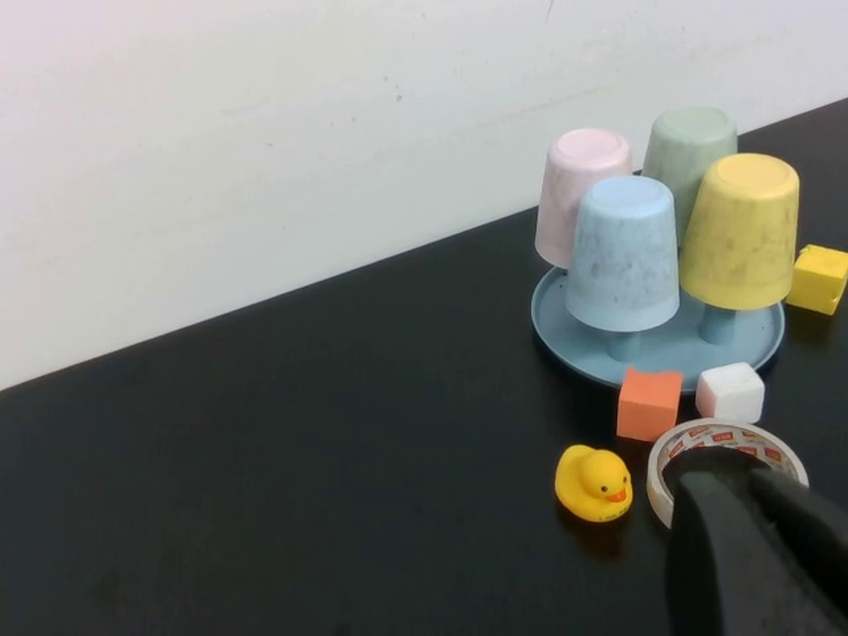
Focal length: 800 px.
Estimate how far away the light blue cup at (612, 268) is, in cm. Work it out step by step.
Physical size ≈ 6.8 cm
Edges: (571, 268), (676, 268)
Size in pixels = 676 - 571 = 105 px
Distance from the camera = focal length × physical size / size in pixels = 800 × 6.8 / 105 = 51.8 cm
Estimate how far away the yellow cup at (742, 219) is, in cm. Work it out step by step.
Physical size ≈ 10.2 cm
Edges: (731, 309), (750, 154)
Size in pixels = √((750 - 731)² + (309 - 154)²) = 156 px
Distance from the camera = focal length × physical size / size in pixels = 800 × 10.2 / 156 = 52.3 cm
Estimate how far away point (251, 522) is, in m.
0.511
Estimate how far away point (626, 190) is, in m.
0.516
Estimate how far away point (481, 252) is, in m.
0.733
